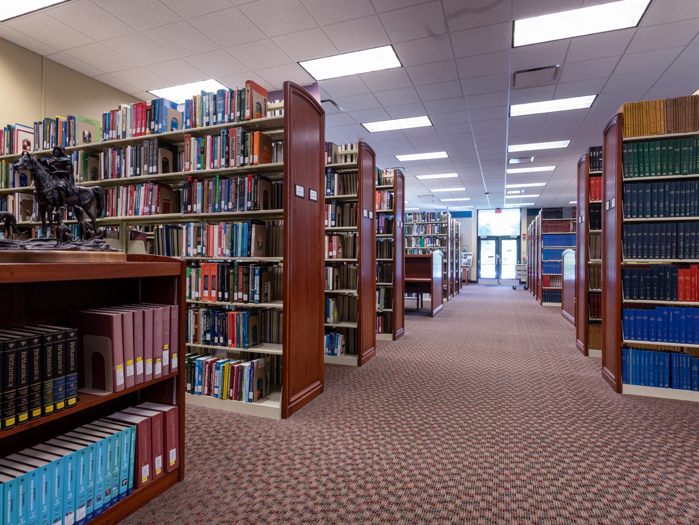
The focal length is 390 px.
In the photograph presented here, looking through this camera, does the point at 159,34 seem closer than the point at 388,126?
Yes

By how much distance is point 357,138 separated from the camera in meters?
8.20

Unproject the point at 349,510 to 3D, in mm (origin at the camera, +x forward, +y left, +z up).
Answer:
(1744, 2, -1098)

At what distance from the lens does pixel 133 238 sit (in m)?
2.84

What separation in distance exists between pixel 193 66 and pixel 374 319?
161 inches

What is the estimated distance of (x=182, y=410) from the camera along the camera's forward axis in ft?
6.09

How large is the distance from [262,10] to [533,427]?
14.6 ft

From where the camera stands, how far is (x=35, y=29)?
4352 millimetres

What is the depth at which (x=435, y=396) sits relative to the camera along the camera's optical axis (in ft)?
10.6

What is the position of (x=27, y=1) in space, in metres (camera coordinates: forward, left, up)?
(3.90, 3.29, 2.66)

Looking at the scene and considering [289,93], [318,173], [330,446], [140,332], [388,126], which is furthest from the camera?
[388,126]

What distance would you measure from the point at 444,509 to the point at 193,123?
3140 mm

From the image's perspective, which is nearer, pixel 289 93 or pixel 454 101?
pixel 289 93

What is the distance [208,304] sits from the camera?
3143 mm

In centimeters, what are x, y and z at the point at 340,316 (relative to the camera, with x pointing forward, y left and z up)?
(452, 11, -62)

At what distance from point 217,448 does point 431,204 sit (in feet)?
53.1

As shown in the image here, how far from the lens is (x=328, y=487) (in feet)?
6.32

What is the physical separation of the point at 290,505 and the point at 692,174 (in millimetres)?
3803

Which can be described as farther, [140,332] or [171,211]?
[171,211]

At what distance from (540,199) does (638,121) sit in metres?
13.9

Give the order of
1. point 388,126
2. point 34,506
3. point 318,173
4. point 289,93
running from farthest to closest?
1. point 388,126
2. point 318,173
3. point 289,93
4. point 34,506

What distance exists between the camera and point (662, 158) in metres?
3.31

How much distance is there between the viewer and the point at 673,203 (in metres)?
3.31
